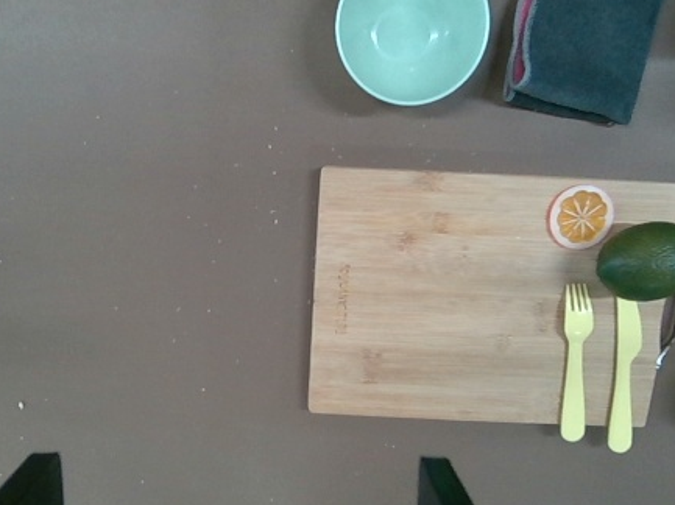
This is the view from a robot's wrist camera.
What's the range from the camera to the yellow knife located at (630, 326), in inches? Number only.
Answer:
21.7
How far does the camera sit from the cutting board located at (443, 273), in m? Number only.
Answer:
0.550
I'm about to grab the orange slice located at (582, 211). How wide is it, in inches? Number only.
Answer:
2.2
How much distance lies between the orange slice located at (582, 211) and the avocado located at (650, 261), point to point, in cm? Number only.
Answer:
7.1
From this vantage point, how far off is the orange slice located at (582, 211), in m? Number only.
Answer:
0.530
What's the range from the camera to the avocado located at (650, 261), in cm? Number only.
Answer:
48.6
